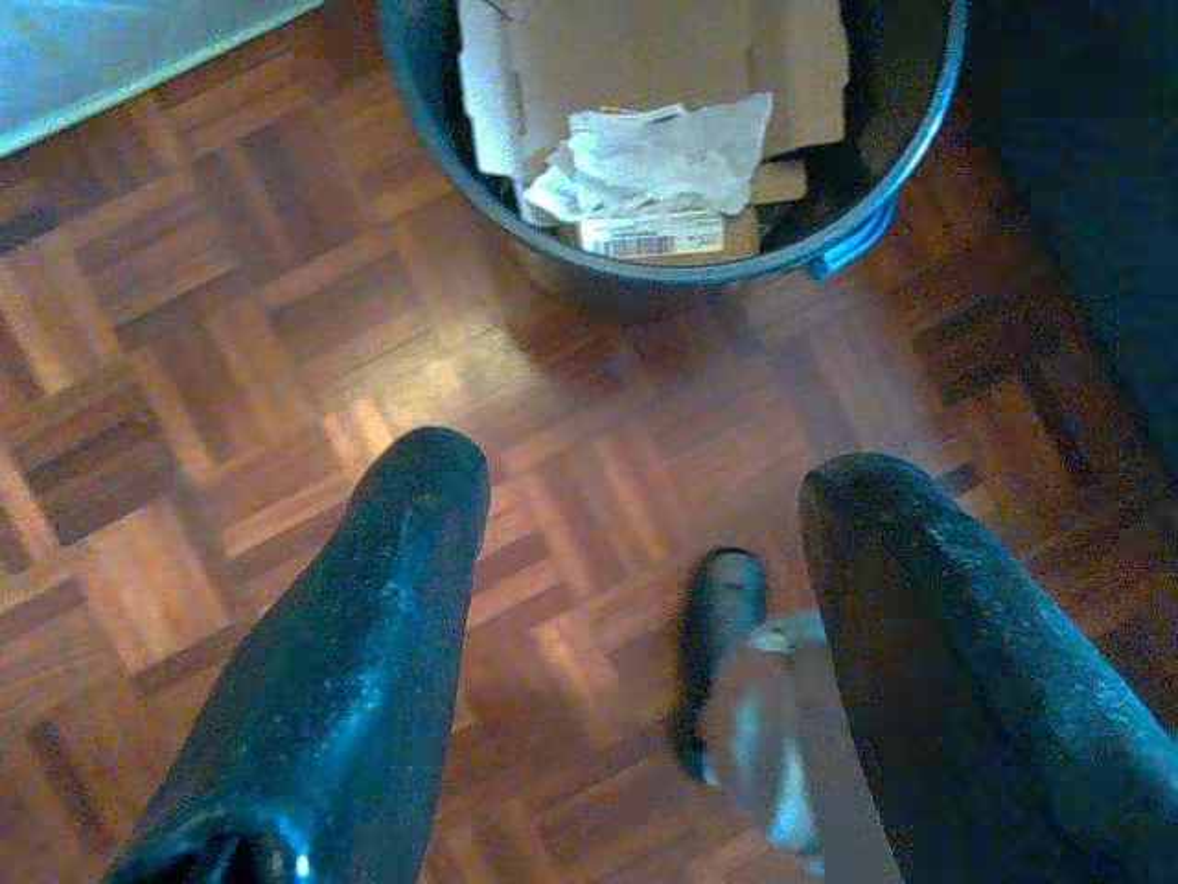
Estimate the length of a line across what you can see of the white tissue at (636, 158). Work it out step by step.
True size ~ 13.9 cm
Edges: (549, 162), (761, 153)
Size in pixels = sqrt((761 - 549)**2 + (162 - 153)**2) = 212 px
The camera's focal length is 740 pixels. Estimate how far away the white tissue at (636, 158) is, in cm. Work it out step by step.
Depth = focal length * true size / size in pixels = 740 * 13.9 / 212 = 48.5 cm
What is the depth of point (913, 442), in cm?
65.2
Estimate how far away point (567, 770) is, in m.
0.646
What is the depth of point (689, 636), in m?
0.631
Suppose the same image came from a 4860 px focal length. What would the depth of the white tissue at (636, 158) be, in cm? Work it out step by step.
Depth = focal length * true size / size in pixels = 4860 * 13.9 / 212 = 318.7 cm
